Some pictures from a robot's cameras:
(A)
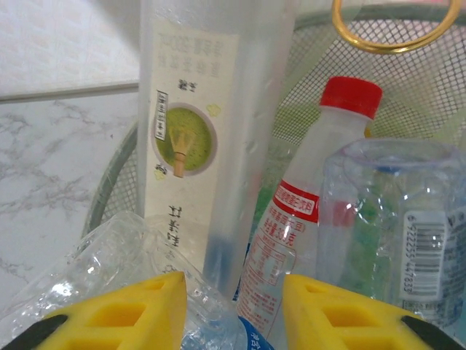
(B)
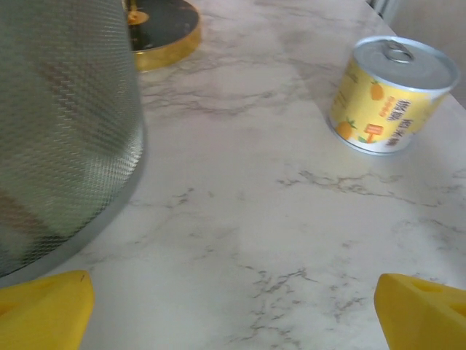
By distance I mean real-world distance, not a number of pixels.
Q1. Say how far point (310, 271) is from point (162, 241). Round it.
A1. 9 centimeters

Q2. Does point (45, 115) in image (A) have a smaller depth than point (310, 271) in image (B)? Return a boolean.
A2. False

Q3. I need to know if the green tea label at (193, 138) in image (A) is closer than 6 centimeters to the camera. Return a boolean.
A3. False

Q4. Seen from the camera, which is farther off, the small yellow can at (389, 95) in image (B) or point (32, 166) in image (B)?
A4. The small yellow can at (389, 95) in image (B)

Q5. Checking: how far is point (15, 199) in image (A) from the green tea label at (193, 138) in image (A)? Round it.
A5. 57 centimeters

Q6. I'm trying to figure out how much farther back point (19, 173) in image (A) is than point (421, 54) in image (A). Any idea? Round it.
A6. 38 centimeters

